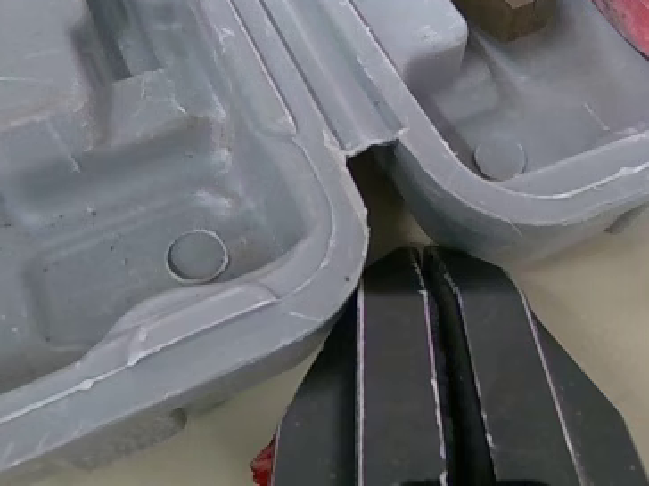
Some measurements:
How far is the spot at (517, 342) from me, looking through this camera? Tell me briefly.
=> Roughly 7.4 cm.
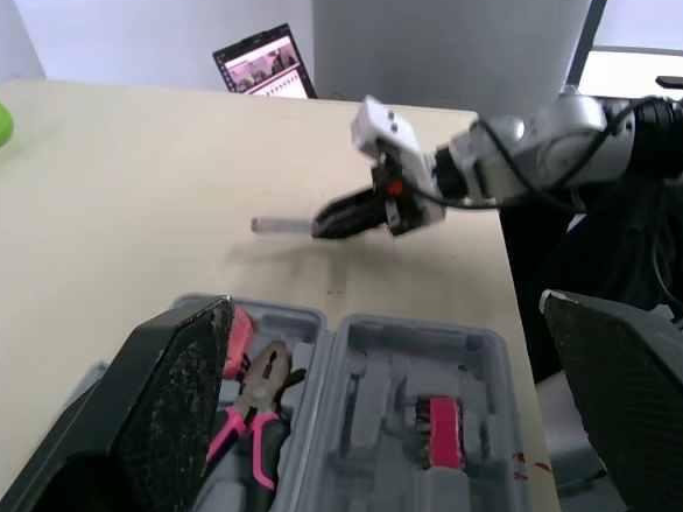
How far is the spot at (311, 285) from me, looking through this camera? Tell me briefly.
=> Roughly 37.9 cm.
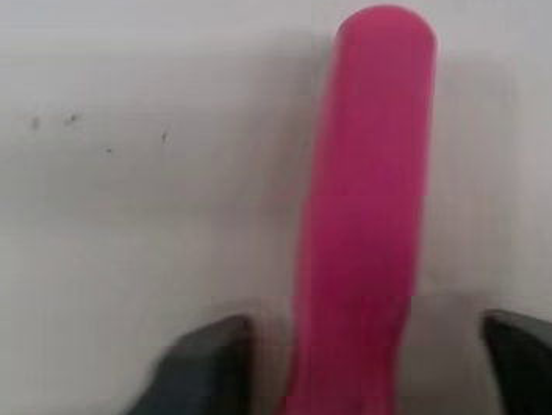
How far is the spot at (249, 93) from me, looking through this camera? Tell me briefly.
=> Roughly 12.6 cm.
